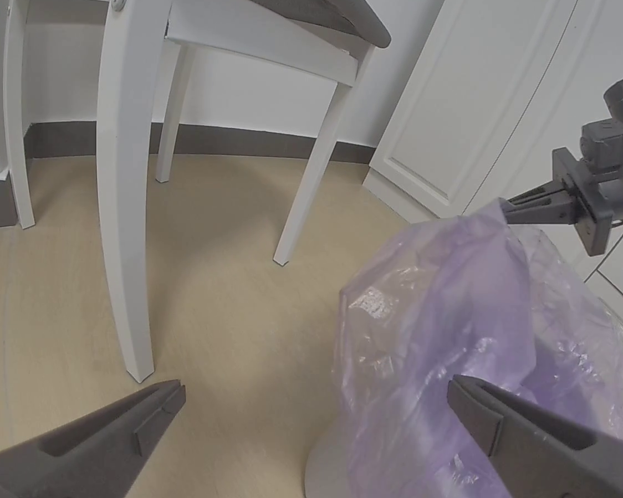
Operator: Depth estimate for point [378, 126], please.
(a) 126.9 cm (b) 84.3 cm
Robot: a
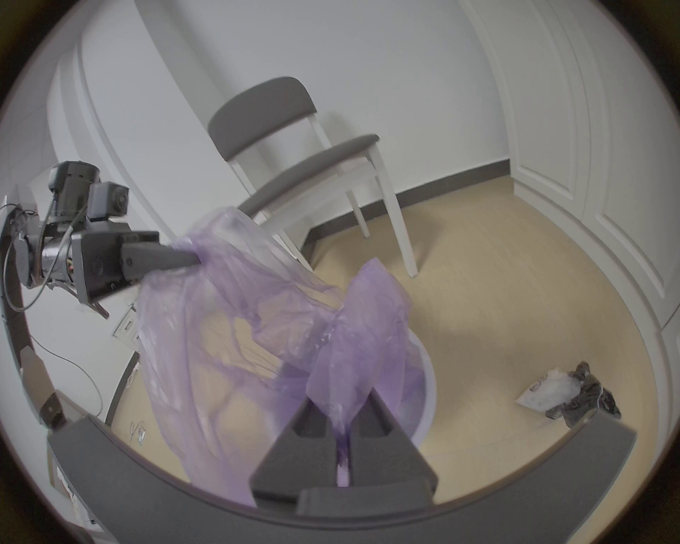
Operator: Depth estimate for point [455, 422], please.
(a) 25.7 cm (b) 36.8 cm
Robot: a
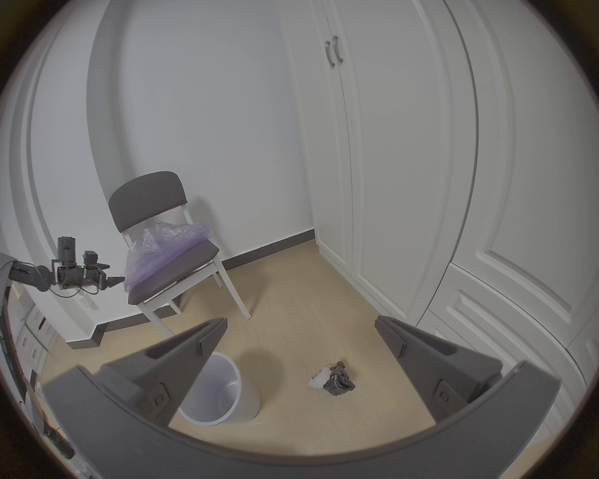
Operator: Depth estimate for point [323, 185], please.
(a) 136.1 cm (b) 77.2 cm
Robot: b
